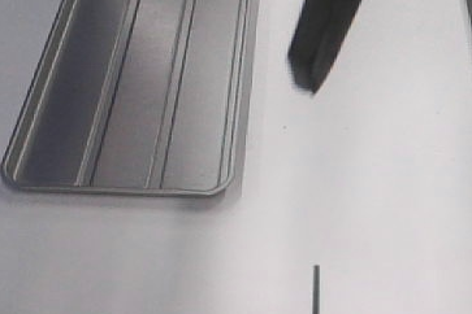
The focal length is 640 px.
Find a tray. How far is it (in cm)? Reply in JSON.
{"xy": [137, 104], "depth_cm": 45.4}
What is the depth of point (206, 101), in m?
0.459
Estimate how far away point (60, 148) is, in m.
0.428
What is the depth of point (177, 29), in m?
0.501
